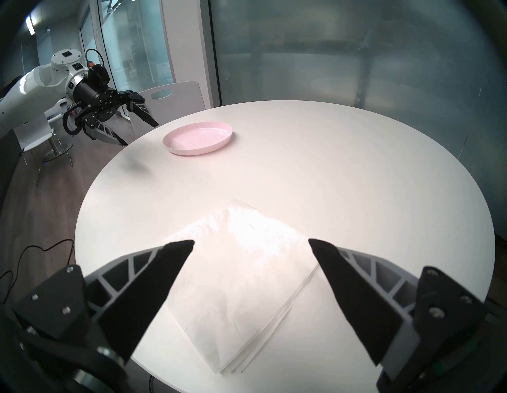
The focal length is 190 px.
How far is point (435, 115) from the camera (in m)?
0.57
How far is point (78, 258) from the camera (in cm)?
23.9
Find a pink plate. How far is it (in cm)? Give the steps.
Location: (196, 138)
Edges: (163, 144), (232, 132)
Span in the image = sqrt((232 - 163)^2 + (144 - 132)^2) = 70 px
True span ≈ 18.4 cm
Depth = focal length * true span / span in the image = 190 * 18.4 / 70 = 49.9 cm
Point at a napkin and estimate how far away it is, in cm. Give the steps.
Location: (249, 266)
Edges: (186, 333), (269, 217)
Span in the image = sqrt((269 - 186)^2 + (333 - 217)^2) = 143 px
True span ≈ 17.6 cm
Depth = focal length * true span / span in the image = 190 * 17.6 / 143 = 23.4 cm
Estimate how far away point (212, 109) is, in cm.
74.5
